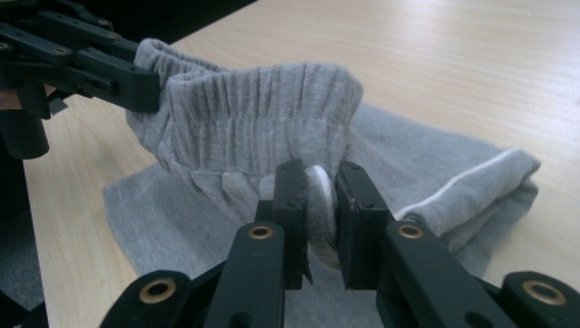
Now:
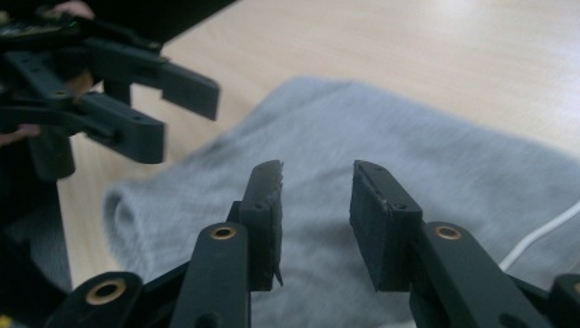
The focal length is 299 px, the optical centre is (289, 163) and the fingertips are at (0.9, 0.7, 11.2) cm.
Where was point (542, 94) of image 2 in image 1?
[489, 109]
